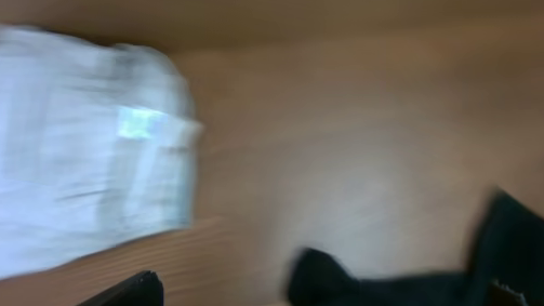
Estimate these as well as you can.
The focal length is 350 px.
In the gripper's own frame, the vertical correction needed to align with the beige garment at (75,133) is 0.070 metres down.
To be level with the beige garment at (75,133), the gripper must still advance 0.306 metres.
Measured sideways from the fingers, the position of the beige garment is 0.288 metres to the left.
